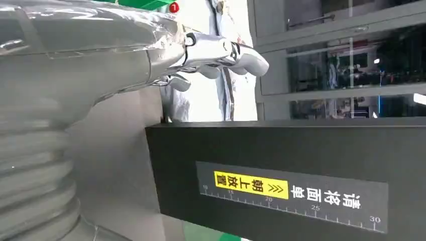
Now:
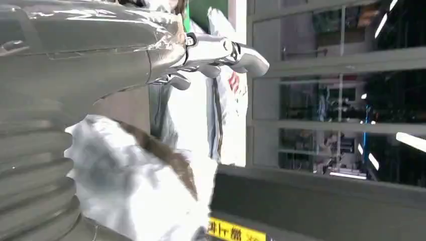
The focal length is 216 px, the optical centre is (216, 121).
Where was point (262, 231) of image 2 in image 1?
[284, 180]
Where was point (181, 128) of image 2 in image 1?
[192, 97]
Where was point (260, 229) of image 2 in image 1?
[282, 178]
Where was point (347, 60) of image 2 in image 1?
[356, 21]
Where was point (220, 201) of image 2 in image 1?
[234, 156]
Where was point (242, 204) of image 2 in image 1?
[260, 156]
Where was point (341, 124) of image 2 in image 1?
[353, 90]
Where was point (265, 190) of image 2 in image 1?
[282, 138]
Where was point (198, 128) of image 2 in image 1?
[208, 97]
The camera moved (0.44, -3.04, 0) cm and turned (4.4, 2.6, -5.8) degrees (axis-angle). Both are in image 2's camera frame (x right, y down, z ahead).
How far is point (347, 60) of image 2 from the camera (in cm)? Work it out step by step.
Match in image 1: (356, 21)
Lens distortion: small
With the camera's turn undone = (356, 21) rotated by (-4.4, -2.6, 5.8) degrees = (347, 56)
Shift in y = 56 - 60 = -4 px, too small to triangulate
Depth ≈ 177.3 cm
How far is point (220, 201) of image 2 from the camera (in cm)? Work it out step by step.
Match in image 1: (234, 156)
Lens distortion: small
With the camera's turn undone = (234, 156) rotated by (-4.4, -2.6, 5.8) degrees = (220, 174)
Shift in y = 174 - 201 = -27 px
Pixels from centre = 174 - 121 = 53 px
Depth = (focal length * move down - pixels from centre * move ahead) / shift = (216 * (-3.04) - 53 * 0) / (-27) = (-656.64 - 0) / (-27) = -656.64 / (-27) = 24.3 cm
